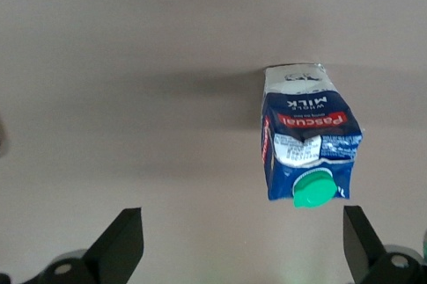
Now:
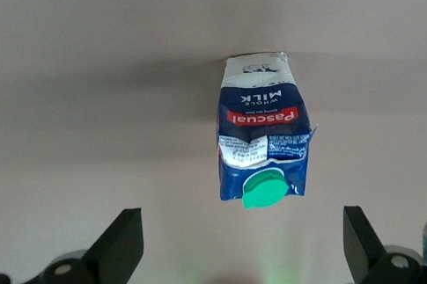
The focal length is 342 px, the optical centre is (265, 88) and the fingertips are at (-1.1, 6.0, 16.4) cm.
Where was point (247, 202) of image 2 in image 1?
[298, 201]
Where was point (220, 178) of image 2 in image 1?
[268, 178]
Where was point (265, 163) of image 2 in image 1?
[317, 162]
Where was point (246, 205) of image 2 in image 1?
[297, 204]
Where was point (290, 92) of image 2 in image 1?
[334, 99]
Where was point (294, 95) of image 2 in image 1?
[339, 101]
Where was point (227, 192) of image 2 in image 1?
[276, 192]
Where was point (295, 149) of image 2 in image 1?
[347, 150]
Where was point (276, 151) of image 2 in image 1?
[328, 152]
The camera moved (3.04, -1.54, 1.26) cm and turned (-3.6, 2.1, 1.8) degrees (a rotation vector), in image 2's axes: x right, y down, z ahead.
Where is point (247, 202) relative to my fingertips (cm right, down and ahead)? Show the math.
In image 1: (298, 201)
Lens distortion: small
With the camera's turn undone = (298, 201) rotated by (3.6, -2.1, -1.8) degrees = (288, 176)
Disparity in x = 288 - 247 = 41 px
Pixels from centre = 288 - 265 = 23 px
Depth = (focal length · move right - pixels from centre · move ahead) / disparity = (342 · 3.04 - 23 · 1.26) / 41 = (1039.68 - 28.98) / 41 = 1010.7 / 41 = 24.7 cm
Right of the camera = (x - centre x) · depth / focal length = (247 - 265) · 24.7 / 342 = -1.3 cm
Down from the camera = (y - centre y) · depth / focal length = (202 - 88) · 24.7 / 342 = 8.2 cm
From the fingertips = (right, down, depth) - fingertips = (-1.3, 8.2, 24.7) - (-1.1, 6.0, 16.4) = (-0.2, 2.2, 8.3) cm
Is that point where the fingertips would close? no
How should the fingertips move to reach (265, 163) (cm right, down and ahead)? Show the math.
In image 1: (317, 162)
Lens distortion: small
With the camera's turn undone = (317, 162) rotated by (3.6, -2.1, -1.8) degrees = (306, 138)
Disparity in x = 306 - 265 = 41 px
Pixels from centre = 306 - 265 = 41 px
Depth = (focal length · move right - pixels from centre · move ahead) / disparity = (342 · 3.04 - 41 · 1.26) / 41 = (1039.68 - 51.66) / 41 = 988.02 / 41 = 24.1 cm
Right of the camera = (x - centre x) · depth / focal length = (265 - 265) · 24.1 / 342 = 0.0 cm
Down from the camera = (y - centre y) · depth / focal length = (163 - 88) · 24.1 / 342 = 5.3 cm
From the fingertips = (right, down, depth) - fingertips = (0.0, 5.3, 24.1) - (-1.1, 6.0, 16.4) = (1.1, -0.7, 7.7) cm
Is that point where the fingertips would close? no
